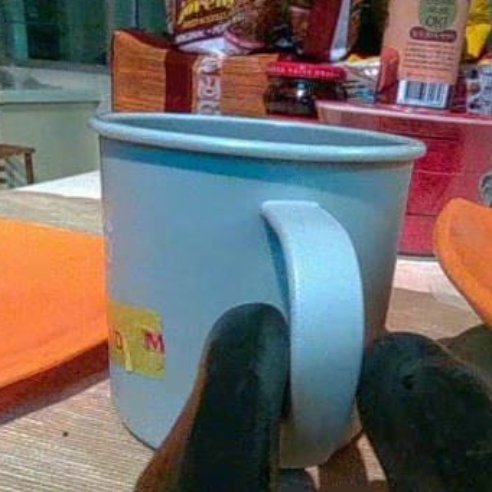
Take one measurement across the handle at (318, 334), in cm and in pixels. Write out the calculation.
Actual size ≈ 5.0 cm
Edge pixels: (308, 202), (329, 455)
Apparent size = √((329 − 308)² + (455 − 202)²) = 254 px
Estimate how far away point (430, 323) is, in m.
0.244
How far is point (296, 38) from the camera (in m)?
0.453
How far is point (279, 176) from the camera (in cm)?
11.9
